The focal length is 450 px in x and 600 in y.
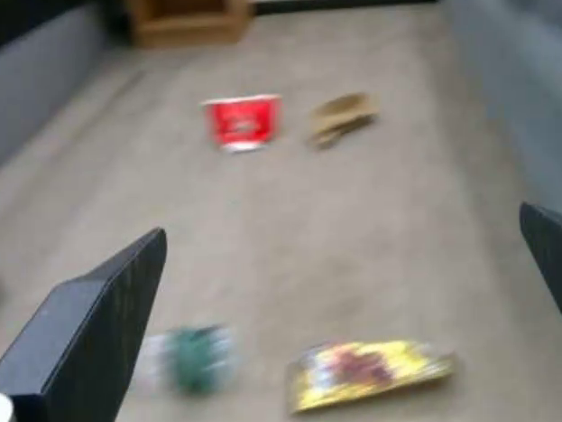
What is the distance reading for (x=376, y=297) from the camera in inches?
26.40

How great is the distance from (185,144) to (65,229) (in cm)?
32.3

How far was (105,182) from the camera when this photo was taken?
103.2 cm

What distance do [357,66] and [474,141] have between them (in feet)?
1.660

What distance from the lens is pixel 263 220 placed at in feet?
2.785

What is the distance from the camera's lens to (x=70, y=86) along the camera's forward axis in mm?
1450

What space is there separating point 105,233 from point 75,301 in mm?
843

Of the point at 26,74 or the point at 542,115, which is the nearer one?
the point at 542,115

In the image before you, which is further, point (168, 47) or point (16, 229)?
point (168, 47)

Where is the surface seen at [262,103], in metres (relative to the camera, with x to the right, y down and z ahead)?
(-0.043, -0.191, 1.052)

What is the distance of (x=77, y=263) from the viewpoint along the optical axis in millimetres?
824

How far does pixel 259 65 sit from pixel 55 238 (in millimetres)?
807

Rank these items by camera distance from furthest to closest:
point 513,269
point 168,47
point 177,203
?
point 168,47, point 177,203, point 513,269

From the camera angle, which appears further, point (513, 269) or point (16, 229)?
point (16, 229)

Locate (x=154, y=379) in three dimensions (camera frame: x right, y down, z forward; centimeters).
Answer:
(-16.8, 16.8, 61.7)

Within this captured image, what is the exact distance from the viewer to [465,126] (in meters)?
1.014

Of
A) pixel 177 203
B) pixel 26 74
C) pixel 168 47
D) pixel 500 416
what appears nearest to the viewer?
pixel 500 416

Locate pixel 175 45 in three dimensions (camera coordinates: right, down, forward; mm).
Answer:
(-409, -485, 1743)

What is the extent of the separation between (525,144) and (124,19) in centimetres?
164.3

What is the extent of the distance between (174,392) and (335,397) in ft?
0.691

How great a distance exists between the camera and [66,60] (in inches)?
56.48

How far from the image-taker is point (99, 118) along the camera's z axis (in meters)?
1.300

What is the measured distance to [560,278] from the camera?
0.110 meters
